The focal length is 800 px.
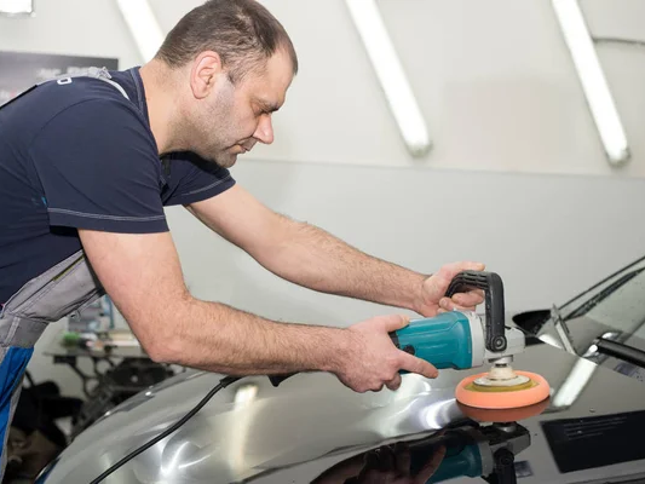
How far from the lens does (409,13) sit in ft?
14.1

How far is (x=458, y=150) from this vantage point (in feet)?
14.7

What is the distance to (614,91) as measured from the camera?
15.0 ft

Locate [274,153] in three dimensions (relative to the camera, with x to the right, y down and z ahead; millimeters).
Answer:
(-260, -478, 4298)

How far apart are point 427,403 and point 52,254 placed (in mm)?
834

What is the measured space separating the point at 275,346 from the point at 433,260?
3024 millimetres

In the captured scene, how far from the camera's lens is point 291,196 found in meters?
4.33

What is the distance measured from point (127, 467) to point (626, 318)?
1.26 m

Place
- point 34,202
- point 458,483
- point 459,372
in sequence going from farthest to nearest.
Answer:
point 459,372 → point 34,202 → point 458,483

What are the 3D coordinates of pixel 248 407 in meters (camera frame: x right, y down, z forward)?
(-0.17, 0.37, 1.80)

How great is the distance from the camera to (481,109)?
4.46m

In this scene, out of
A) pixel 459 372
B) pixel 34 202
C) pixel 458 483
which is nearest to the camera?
pixel 458 483

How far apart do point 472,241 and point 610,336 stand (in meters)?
2.58

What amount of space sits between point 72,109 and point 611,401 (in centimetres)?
118

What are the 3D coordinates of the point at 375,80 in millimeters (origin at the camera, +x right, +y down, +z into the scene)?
(287, -872, 4324)

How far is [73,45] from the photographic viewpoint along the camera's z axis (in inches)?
162

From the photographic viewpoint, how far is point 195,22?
5.55ft

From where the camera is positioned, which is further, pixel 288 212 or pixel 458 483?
pixel 288 212

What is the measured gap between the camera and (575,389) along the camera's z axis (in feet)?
5.44

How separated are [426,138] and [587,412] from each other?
119 inches

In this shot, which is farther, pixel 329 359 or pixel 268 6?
pixel 268 6

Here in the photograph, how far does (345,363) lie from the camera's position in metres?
1.59

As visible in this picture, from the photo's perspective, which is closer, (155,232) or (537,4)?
(155,232)
